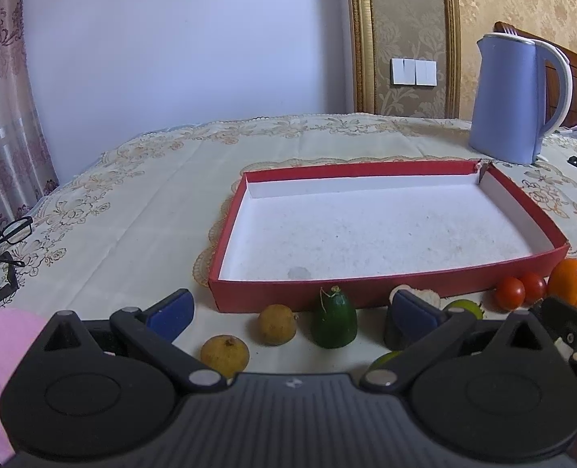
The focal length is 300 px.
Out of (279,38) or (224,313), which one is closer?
(224,313)

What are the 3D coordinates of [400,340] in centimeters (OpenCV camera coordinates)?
(7.0, 6.8, 17.1)

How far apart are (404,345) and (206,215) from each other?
254 millimetres

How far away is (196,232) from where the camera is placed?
31.0 cm

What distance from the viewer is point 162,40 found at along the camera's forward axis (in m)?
0.777

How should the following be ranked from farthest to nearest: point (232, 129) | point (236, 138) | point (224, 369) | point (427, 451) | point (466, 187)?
point (232, 129) → point (236, 138) → point (466, 187) → point (224, 369) → point (427, 451)

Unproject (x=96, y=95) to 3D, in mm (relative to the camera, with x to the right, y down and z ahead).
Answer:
(-696, -487, 836)

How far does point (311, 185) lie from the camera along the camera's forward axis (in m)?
0.348

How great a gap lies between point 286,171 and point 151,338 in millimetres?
288

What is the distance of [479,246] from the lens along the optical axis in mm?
249

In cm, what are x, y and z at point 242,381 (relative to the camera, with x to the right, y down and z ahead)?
(-1.0, 3.3, 6.1)

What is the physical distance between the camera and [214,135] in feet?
1.950

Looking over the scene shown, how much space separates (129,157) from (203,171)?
9.70 inches

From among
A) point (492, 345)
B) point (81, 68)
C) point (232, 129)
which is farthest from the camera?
point (81, 68)

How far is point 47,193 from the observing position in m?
0.938

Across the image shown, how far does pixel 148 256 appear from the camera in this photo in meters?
0.281

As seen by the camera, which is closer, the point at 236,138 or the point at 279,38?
the point at 236,138

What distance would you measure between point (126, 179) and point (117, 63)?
0.665m

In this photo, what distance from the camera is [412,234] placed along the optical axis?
274 mm

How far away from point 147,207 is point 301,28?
2.608 ft

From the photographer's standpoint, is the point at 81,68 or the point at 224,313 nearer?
the point at 224,313

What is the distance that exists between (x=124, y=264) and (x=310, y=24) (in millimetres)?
911

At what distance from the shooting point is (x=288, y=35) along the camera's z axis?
815 mm
